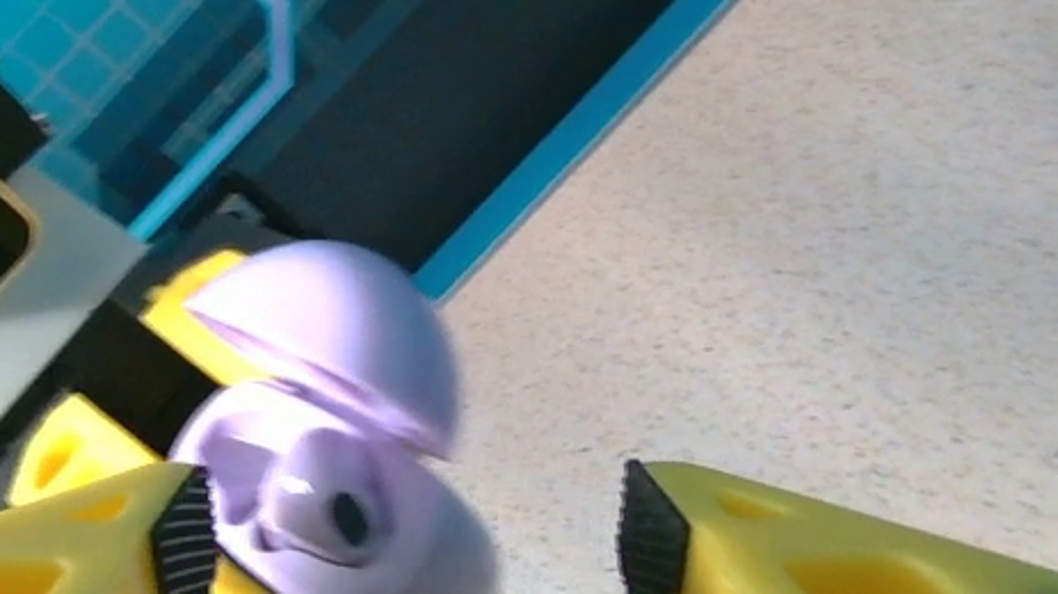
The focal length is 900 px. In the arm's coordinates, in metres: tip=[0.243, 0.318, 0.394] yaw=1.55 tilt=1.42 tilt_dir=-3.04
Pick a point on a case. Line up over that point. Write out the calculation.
Case: at (355, 531)
Spot straight below the gripper: (435, 519)
Gap right in the picture ≈ -0.007 m
Gap up in the picture ≈ 0.000 m
Picture right, in the arm's axes = (cos(yaw), sin(yaw)) = (cos(1.55), sin(1.55)) = (0.021, 1.000)
Picture up, in the arm's axes = (-sin(yaw), cos(yaw)) = (-1.000, 0.021)
Move = gap right * picture right + gap up * picture up = -0.007 * (0.021, 1.000) + 0.000 * (-1.000, 0.021) = (0.000, -0.007) m
Goal = tip + move = (0.243, 0.318) + (0.000, -0.007) = (0.243, 0.311) m
Length of the move = sqrt(0.000^2 + (-0.007)^2) = 0.007 m
Lined up to begin with (within 0.02 m)? 0.007 < 0.02, so yes
